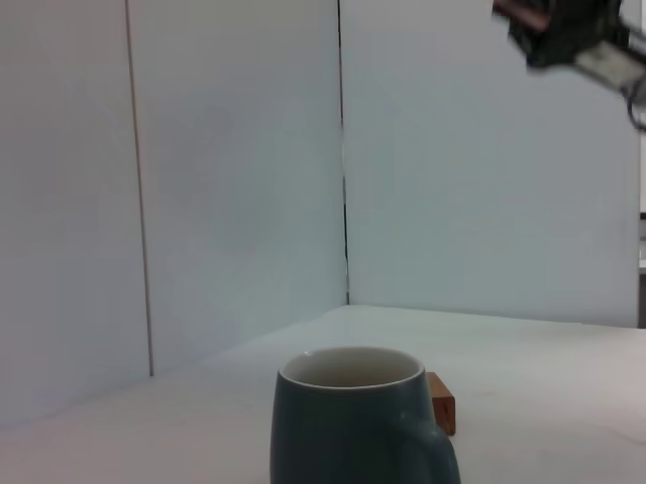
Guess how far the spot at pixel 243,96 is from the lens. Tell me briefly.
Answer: It's 78.4 cm away.
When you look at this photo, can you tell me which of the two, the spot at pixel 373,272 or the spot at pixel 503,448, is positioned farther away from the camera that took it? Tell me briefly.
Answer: Probably the spot at pixel 373,272.
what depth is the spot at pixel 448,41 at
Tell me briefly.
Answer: Depth: 89.9 cm.
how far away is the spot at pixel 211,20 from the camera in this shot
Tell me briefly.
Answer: Looks like 73.2 cm.
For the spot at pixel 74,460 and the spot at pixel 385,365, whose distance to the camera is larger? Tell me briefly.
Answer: That would be the spot at pixel 74,460.
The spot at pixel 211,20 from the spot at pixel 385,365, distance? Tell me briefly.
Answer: approx 52.7 cm
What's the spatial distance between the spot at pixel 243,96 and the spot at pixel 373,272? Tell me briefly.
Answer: I get 37.5 cm.
